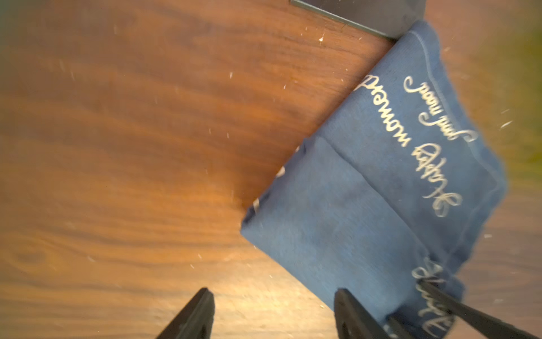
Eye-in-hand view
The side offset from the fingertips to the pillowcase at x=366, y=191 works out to 3.5 in right.
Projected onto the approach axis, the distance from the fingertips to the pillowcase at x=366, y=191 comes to 3.5 in.
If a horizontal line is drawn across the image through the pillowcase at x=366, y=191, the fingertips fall below it.
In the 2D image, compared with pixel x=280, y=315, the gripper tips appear higher.
